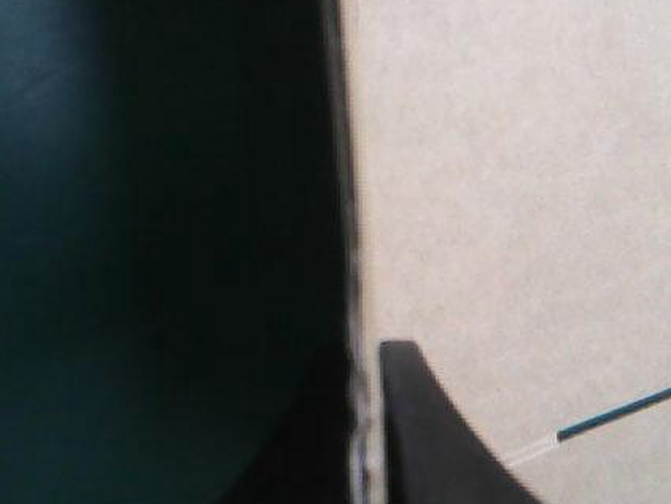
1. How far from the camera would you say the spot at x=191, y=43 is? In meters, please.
0.144 meters
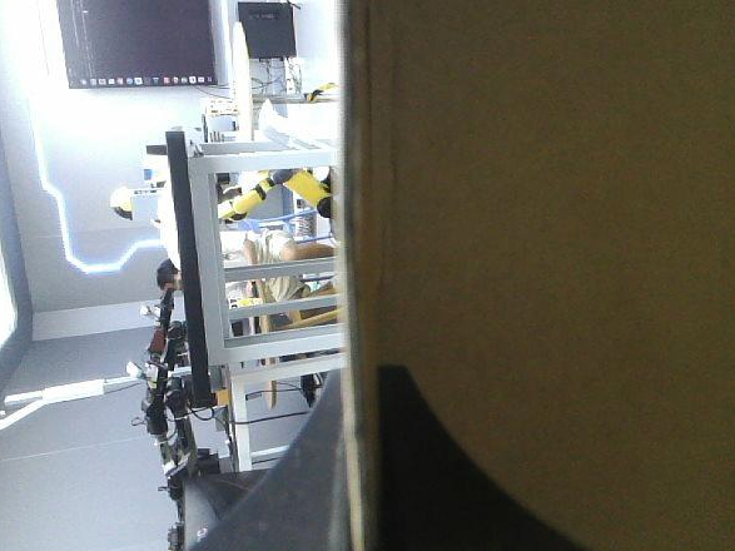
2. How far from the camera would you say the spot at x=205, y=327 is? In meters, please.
2.096 meters
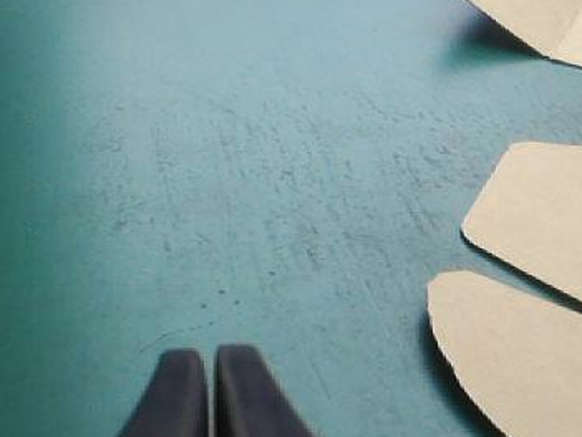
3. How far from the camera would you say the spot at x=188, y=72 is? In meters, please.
0.601 meters
